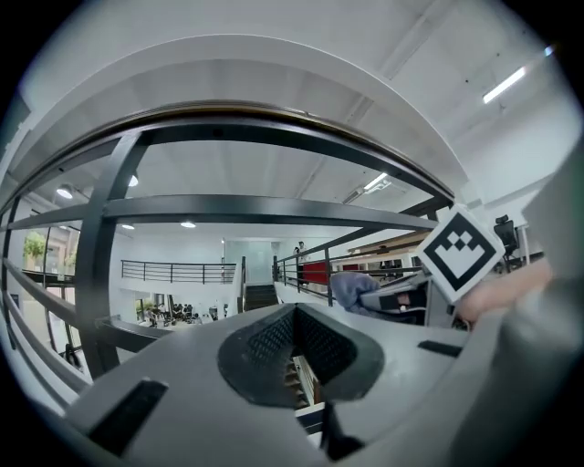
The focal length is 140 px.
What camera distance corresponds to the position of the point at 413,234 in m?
3.808

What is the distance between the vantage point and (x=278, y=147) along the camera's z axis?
3.253m
